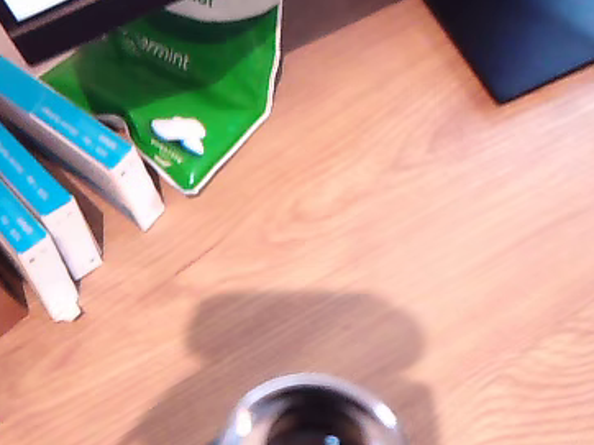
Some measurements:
(1) Report the depth value at the surface at <194, 28>.
Solution: 384 mm
(2) i need the depth for the surface at <77, 119>
Solution: 329 mm
(3) Estimate the camera's range to the green pouch at <194, 77>. (Use "can't see it" if it's out of view.)
Solution: 382 mm
